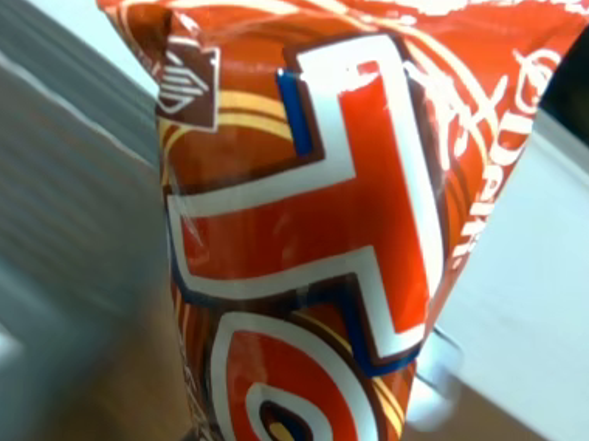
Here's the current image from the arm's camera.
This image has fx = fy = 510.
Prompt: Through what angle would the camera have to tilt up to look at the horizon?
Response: 34°

